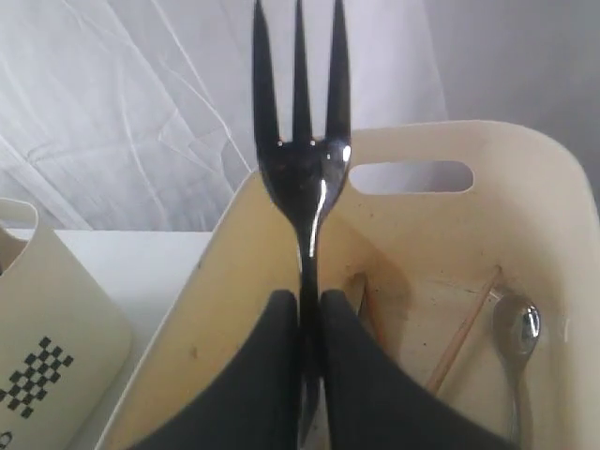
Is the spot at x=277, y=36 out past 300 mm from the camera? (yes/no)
yes
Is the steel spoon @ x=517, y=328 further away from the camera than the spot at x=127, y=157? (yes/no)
no
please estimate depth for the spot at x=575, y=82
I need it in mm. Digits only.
337
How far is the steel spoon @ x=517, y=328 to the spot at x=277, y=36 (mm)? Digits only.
292
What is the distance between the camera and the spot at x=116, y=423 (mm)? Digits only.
187
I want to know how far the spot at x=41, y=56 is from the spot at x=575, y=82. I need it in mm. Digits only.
492
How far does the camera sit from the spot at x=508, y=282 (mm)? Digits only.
328
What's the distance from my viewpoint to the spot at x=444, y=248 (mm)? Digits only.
345
